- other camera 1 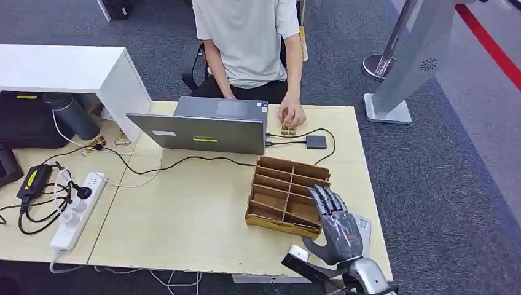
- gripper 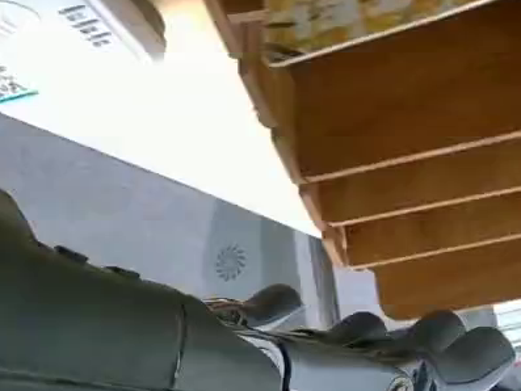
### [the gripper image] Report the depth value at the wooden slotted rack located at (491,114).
17.0 cm

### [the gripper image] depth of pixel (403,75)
18.5 cm

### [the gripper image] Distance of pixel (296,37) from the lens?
11.3 cm

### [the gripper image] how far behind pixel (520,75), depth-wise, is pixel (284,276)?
133.9 cm

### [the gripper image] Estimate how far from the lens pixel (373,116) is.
18.4 cm

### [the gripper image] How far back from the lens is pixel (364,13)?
10.8 cm

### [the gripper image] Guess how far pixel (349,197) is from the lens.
19.9 cm

